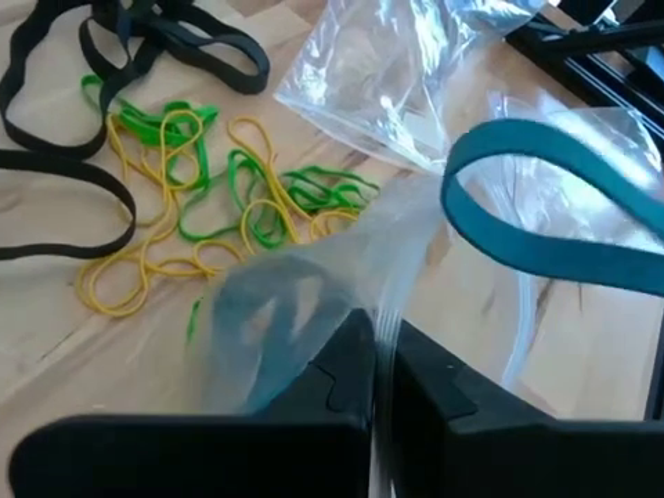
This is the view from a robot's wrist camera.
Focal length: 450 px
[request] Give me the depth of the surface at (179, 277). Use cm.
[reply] 25.6cm
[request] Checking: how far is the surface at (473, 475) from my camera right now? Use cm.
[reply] 4.8cm
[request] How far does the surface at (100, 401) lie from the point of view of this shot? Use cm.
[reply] 21.1cm
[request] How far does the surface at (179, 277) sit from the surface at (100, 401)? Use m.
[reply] 0.077m
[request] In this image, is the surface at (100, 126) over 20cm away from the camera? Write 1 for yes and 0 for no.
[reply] 1
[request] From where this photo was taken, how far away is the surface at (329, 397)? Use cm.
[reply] 6.3cm
